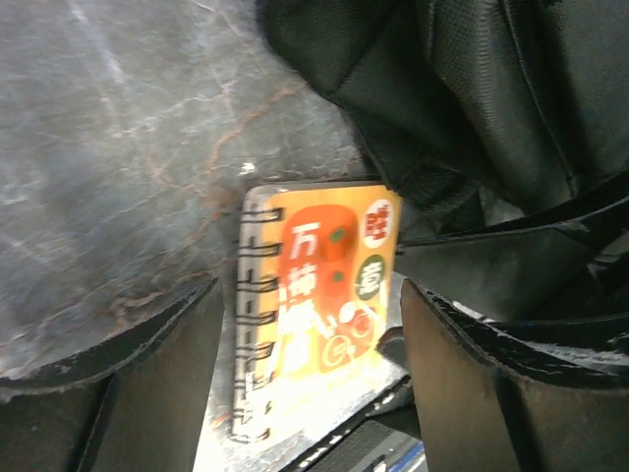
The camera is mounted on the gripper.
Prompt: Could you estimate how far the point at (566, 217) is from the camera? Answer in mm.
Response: 182

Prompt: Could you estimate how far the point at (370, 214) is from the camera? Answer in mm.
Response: 177

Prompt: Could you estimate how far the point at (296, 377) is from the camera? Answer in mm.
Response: 175

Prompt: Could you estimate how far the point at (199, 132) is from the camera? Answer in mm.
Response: 134

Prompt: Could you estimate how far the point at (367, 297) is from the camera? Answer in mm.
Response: 191

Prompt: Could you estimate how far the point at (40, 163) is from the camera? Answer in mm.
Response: 109

